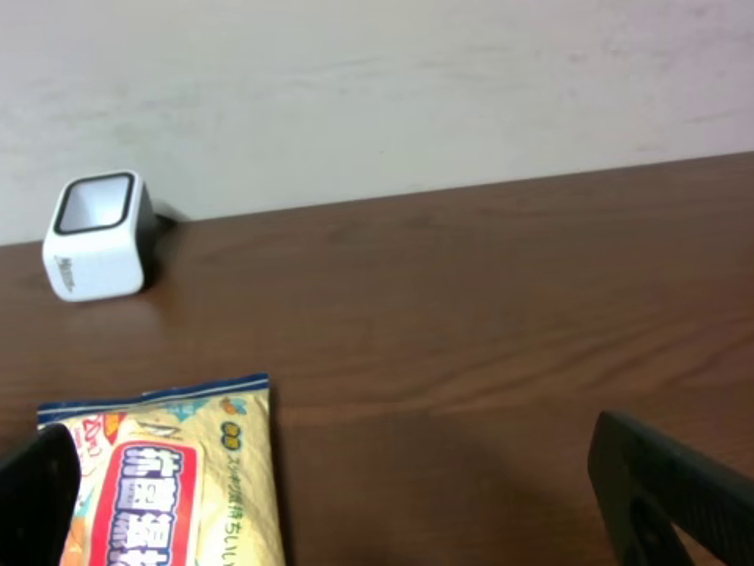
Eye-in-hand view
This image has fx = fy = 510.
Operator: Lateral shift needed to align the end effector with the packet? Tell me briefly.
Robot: It's 6.8 cm left.
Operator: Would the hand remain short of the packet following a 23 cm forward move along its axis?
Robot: No
